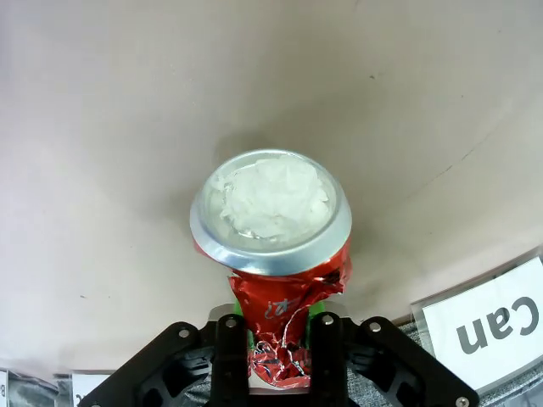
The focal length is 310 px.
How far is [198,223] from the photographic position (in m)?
0.097

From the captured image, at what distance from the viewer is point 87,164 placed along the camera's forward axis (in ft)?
0.381

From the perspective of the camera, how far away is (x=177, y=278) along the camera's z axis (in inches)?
6.52

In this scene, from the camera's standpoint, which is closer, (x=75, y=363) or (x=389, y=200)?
(x=389, y=200)

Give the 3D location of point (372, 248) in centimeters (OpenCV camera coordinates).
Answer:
(5.4, 2.0, 15.7)

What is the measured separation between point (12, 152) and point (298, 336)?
6.11 inches

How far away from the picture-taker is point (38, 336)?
0.227 meters

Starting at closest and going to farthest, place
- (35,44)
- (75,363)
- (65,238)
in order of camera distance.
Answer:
(35,44)
(65,238)
(75,363)

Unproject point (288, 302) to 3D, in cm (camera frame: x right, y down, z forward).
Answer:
(0.6, 3.3, 10.6)

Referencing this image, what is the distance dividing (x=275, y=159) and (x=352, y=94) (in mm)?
38

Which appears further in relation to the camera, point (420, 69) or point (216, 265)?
point (216, 265)

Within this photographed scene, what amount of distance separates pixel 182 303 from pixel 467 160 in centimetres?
17.9

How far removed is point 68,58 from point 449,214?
188 mm

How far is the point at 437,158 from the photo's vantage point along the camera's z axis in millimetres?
123

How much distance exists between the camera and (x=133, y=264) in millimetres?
158

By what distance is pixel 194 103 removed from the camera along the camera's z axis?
0.104 m

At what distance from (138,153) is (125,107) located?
0.021m

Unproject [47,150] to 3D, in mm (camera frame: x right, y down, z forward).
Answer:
(-99, -27, 109)

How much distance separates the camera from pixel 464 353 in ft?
0.543

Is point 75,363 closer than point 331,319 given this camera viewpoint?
No

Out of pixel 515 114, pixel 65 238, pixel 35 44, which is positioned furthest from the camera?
pixel 65 238

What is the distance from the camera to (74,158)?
11.3 centimetres

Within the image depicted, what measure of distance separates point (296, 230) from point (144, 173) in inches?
2.76
